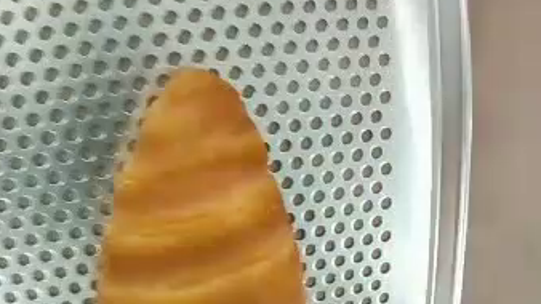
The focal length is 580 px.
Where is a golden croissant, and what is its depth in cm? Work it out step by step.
Location: (204, 272)
Edge pixels: (100, 264), (303, 264)
Apparent size = 303 - 100 = 203 px
Real size ≈ 6.4 cm
Depth = focal length · real size / apparent size = 580 · 6.4 / 203 = 18.3 cm
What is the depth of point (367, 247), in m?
0.222
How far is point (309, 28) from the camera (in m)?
0.194
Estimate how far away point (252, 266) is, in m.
0.169
